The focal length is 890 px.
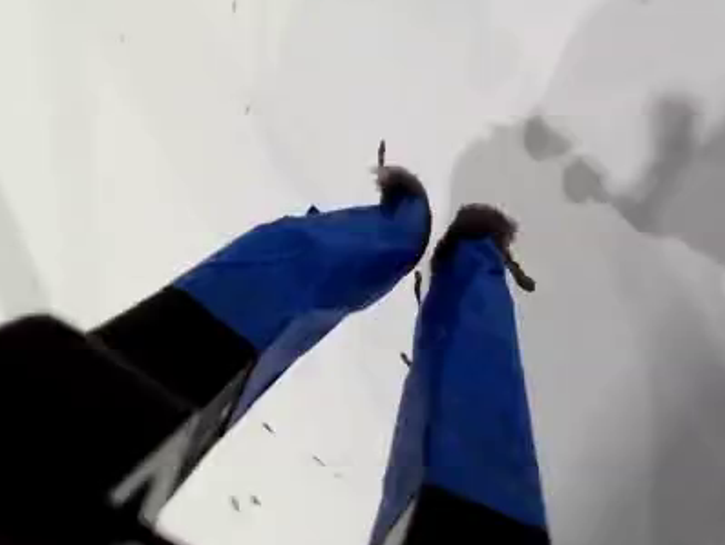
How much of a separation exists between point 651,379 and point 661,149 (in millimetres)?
40

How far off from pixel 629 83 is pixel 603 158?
0.01 metres

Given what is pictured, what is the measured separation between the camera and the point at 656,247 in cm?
15.1

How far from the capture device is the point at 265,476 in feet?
0.78

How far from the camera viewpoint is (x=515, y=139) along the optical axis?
6.57 inches

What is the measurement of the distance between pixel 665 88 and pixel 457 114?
0.04 metres

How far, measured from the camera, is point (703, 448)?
0.494ft

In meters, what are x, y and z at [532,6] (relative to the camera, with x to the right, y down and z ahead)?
(0.031, -0.048, 0.160)

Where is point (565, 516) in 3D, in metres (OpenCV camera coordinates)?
(0.040, 0.048, 0.173)

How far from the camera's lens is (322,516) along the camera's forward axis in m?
0.22

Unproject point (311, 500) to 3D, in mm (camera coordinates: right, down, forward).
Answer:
(-13, 57, 225)

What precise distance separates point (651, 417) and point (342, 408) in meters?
0.08

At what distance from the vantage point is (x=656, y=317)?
0.15 meters

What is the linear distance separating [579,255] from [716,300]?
0.086 feet

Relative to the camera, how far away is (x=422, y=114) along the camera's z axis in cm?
18.2

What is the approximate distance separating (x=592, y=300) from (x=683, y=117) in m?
0.04

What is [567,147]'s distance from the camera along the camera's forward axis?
0.16m

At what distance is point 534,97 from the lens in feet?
0.53
